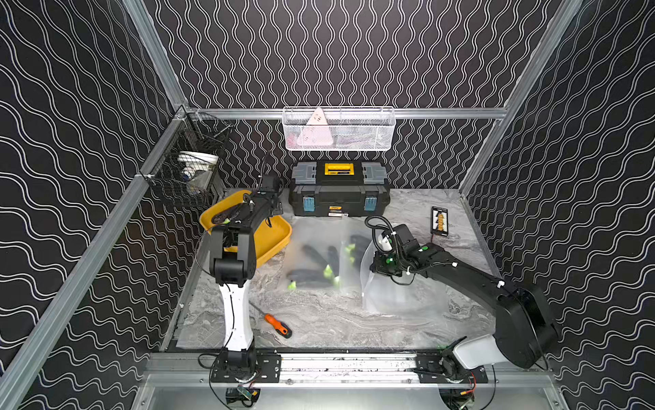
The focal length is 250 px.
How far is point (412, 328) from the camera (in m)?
0.839
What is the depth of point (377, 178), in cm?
102.4
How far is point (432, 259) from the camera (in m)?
0.602
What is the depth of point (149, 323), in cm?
77.3
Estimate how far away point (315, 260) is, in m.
0.974
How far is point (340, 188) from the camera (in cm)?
100.0
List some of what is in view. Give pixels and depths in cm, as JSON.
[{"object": "clear zip-top bag", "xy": [311, 262], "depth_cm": 97.5}, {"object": "white tape roll in basket", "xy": [190, 161], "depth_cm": 80.7}, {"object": "aluminium base rail", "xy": [169, 370], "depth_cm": 76.8}, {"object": "black phone with orange screen", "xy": [438, 215], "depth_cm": 110.9}, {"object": "black wire corner basket", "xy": [185, 163], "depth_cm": 90.7}, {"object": "black yellow toolbox", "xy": [330, 189], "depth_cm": 99.9}]
